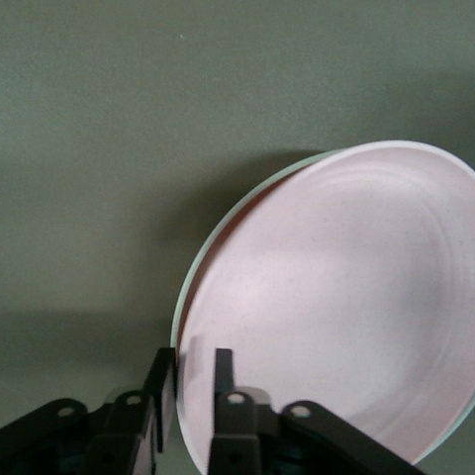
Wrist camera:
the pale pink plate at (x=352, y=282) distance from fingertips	9.8 cm
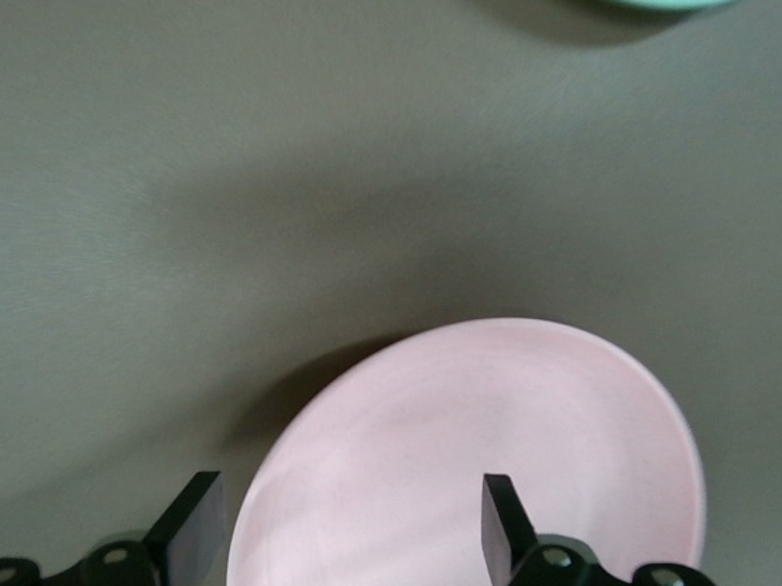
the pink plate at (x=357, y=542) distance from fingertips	8.5 cm
